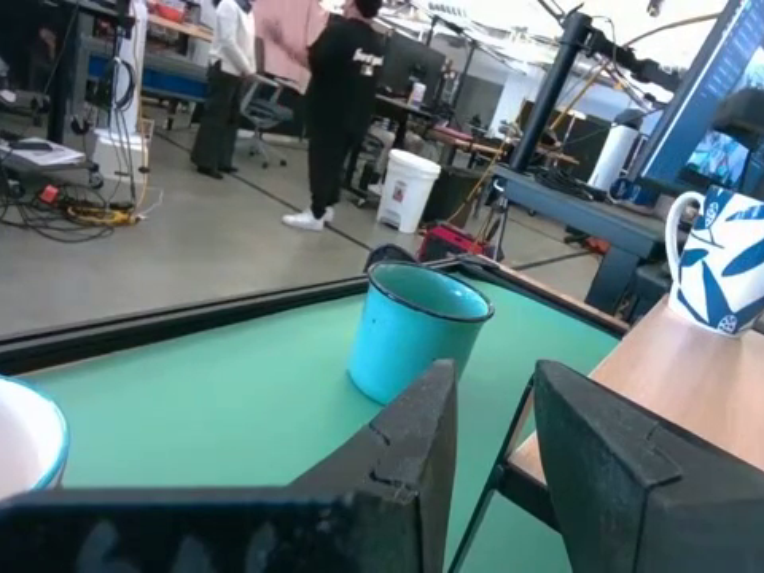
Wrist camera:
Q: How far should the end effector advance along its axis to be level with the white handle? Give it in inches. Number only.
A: 12.6
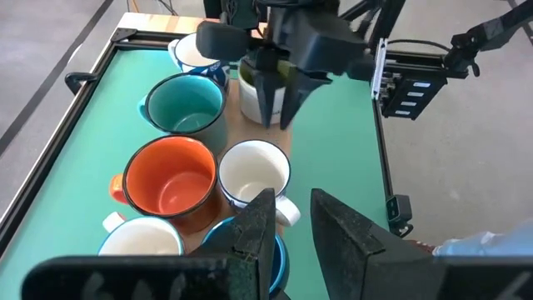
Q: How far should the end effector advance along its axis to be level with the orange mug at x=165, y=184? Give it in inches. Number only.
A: 10.2
